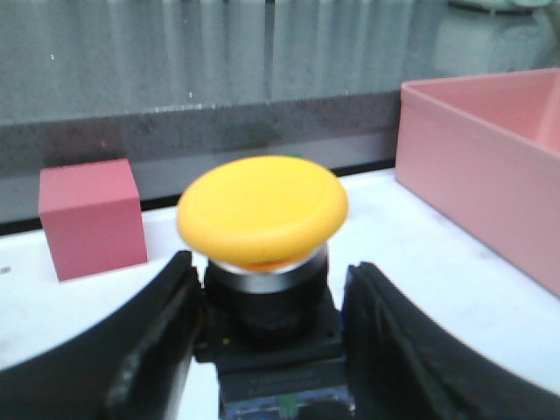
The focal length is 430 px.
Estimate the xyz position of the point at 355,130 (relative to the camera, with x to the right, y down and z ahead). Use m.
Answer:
(0.074, -0.059, 0.421)

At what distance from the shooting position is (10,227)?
0.34m

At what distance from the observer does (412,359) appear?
0.08 m

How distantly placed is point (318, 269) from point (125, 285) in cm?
22.8

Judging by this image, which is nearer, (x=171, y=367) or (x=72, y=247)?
(x=171, y=367)

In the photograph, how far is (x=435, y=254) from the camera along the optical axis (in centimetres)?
34.4

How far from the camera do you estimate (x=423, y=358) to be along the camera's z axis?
0.07 metres

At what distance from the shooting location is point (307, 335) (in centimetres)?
10.9

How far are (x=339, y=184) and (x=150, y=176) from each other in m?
0.28

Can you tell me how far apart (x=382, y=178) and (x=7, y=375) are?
0.42m

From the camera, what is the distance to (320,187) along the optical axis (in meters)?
0.10

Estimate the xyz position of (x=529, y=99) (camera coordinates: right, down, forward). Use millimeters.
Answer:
(277, -102, 482)

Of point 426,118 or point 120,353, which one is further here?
point 426,118

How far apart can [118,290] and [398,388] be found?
0.820ft

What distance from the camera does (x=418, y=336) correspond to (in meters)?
0.08

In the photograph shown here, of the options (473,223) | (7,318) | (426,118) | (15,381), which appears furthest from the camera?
(426,118)

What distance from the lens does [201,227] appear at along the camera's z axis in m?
0.10

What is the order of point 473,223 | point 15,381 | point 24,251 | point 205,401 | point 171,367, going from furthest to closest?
point 473,223, point 24,251, point 205,401, point 171,367, point 15,381

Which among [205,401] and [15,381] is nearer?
[15,381]

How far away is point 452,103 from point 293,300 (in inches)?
15.39

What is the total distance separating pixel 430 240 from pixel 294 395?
281 millimetres

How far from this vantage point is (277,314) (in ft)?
0.33

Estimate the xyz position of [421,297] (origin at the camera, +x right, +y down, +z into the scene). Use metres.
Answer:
(0.098, 0.074, 0.300)
